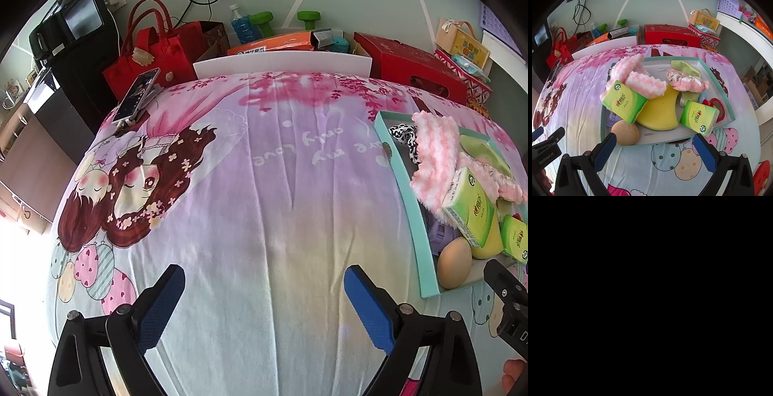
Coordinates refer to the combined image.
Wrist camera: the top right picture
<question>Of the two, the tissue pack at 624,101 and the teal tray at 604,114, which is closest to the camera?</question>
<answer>the tissue pack</answer>
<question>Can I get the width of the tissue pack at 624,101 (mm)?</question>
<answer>about 45 millimetres</answer>
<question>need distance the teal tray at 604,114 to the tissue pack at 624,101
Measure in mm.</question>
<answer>about 68 millimetres</answer>
